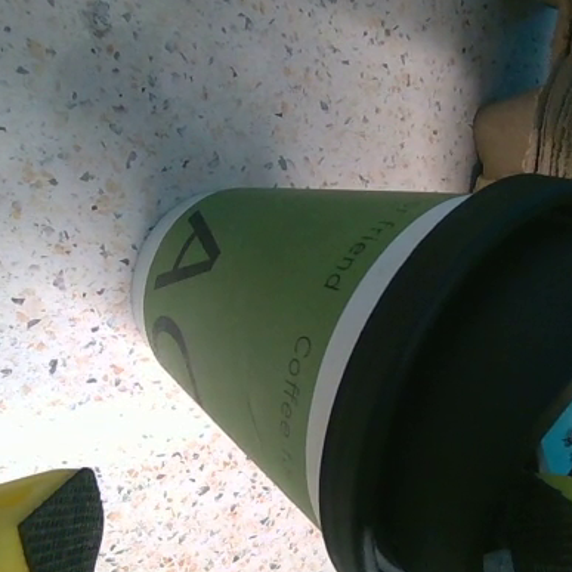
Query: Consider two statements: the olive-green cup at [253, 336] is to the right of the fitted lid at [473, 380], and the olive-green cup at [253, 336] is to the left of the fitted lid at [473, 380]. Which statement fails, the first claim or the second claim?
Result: The first claim
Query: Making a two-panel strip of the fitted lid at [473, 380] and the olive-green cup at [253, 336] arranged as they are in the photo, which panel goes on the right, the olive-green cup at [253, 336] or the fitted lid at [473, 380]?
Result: The fitted lid
